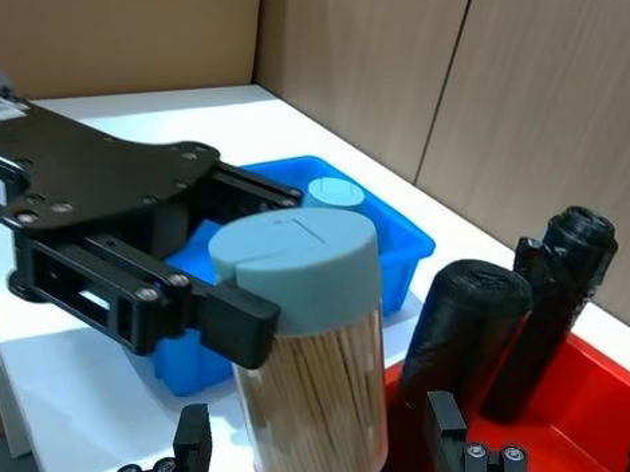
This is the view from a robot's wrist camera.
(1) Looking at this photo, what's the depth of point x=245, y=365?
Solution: I'd say 13.4 cm.
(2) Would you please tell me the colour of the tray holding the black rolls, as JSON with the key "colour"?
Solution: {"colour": "red"}
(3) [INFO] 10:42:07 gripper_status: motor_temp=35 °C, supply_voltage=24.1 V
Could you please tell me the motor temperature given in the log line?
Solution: It is 35 °C.
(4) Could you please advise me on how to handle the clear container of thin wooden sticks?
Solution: Grip it gently but firmly around its sides and keep it upright so the sticks don't spill.
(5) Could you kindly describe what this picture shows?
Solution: A black robotic gripper is at a clear container of thin wooden sticks with a grey-blue lid, with a blue bin and a red tray of black rolls on a white surface nearby.
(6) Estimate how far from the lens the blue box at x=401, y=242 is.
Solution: Estimated at 45.8 cm.
